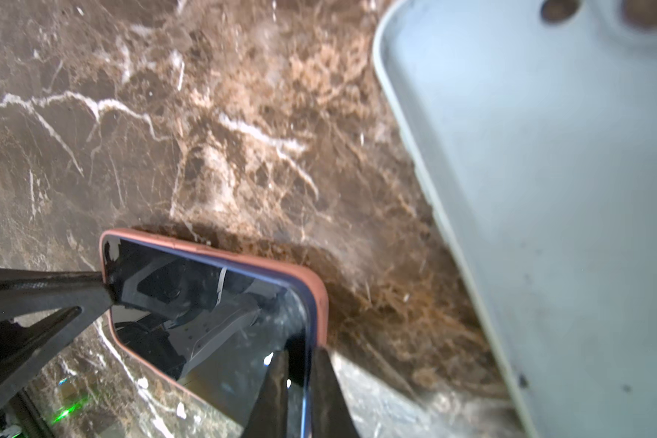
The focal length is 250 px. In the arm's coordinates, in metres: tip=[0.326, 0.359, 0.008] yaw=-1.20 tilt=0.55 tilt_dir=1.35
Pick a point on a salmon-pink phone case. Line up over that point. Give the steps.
Salmon-pink phone case: at (297, 275)
Where the gripper would land: (298, 362)
Gap right in the image ~ -0.004 m
Gap up in the image ~ 0.029 m
Image right, in the arm's axes = (cos(yaw), sin(yaw)) = (cos(-1.20), sin(-1.20)) = (0.362, -0.932)
Image up, in the arm's axes = (-sin(yaw), cos(yaw)) = (0.932, 0.362)
Move = gap right * image right + gap up * image up = -0.004 * (0.362, -0.932) + 0.029 * (0.932, 0.362) = (0.026, 0.014) m
Goal = tip + move = (0.326, 0.359) + (0.026, 0.014) = (0.352, 0.373) m
Length of the move = sqrt(0.026**2 + 0.014**2) = 0.030 m
Lined up to begin with (within 0.02 m)? 0.030 >= 0.02, so no
